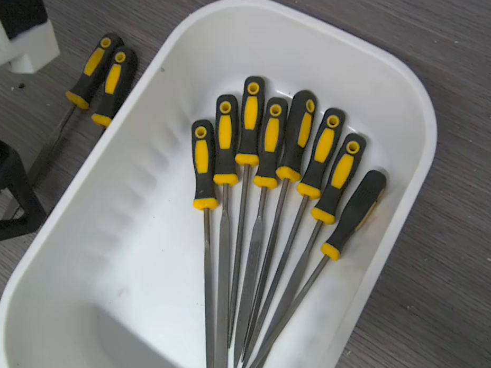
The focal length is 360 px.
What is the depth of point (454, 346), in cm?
22.1
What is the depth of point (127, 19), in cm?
30.1
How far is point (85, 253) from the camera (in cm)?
22.0
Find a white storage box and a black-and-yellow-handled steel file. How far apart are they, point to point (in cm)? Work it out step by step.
White storage box: at (101, 315), depth: about 23.8 cm
Black-and-yellow-handled steel file: at (203, 150), depth: about 23.9 cm
Gap in the image plane: about 12.4 cm
Depth gap = 23.9 - 23.8 = 0.1 cm
Total distance = sqrt(gap in the image plane^2 + depth gap^2) = sqrt(12.4^2 + 0.1^2) = 12.4 cm
